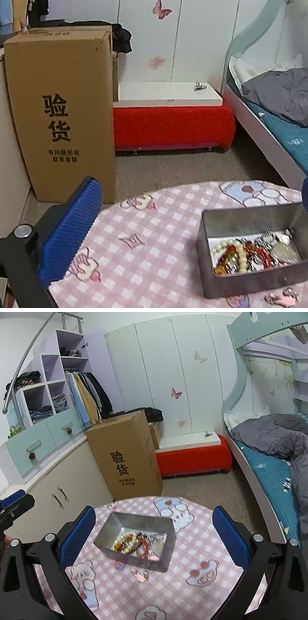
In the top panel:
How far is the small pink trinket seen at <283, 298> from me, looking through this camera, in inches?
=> approximately 9.7 inches
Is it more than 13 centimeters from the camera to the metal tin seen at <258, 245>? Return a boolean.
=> true
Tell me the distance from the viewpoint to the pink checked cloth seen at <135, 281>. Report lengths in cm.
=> approximately 28.5 centimeters
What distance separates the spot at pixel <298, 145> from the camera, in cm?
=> approximately 102.1 centimeters
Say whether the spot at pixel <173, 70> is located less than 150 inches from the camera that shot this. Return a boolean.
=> true
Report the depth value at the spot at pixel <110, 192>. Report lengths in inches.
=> approximately 51.0 inches
